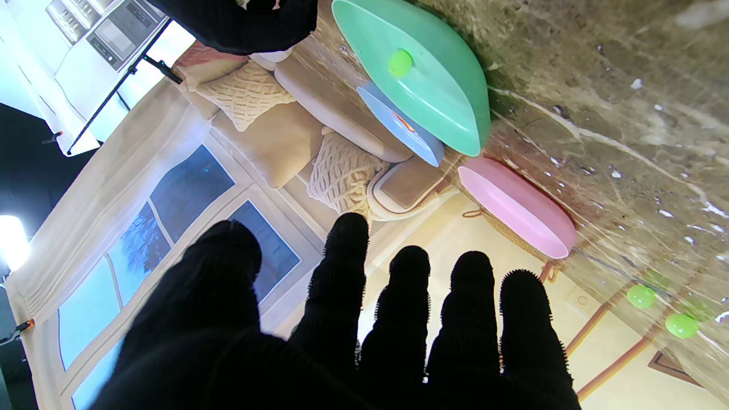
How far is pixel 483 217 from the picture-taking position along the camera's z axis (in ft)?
2.089

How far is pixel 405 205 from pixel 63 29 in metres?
2.324

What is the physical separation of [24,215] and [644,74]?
3726 mm

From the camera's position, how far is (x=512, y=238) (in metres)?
0.589

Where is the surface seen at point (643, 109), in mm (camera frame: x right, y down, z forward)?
(105, -38, 117)

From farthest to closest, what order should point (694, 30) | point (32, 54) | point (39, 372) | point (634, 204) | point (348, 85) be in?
point (32, 54) → point (39, 372) → point (348, 85) → point (634, 204) → point (694, 30)

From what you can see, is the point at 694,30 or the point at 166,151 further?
the point at 166,151

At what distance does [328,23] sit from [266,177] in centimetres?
49.2

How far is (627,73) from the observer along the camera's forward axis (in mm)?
110

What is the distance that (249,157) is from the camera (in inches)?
30.95

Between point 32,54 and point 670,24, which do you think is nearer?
point 670,24

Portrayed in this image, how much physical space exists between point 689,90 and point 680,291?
197mm

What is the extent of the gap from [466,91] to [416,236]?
514 mm

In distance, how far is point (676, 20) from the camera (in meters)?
0.084

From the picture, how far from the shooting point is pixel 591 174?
183mm

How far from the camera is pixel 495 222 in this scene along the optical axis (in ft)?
1.980

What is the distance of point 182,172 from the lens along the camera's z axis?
0.827 m

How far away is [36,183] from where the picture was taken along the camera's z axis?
8.314 feet

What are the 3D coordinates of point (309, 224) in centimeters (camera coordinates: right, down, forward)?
(-12.9, 3.1, 68.2)

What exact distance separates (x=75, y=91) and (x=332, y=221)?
1.788 metres

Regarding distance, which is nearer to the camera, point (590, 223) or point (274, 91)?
point (590, 223)

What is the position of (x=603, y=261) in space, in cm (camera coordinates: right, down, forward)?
(22.6, 5.0, 29.8)

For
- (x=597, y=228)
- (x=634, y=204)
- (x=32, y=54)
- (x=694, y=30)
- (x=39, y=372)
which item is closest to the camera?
(x=694, y=30)
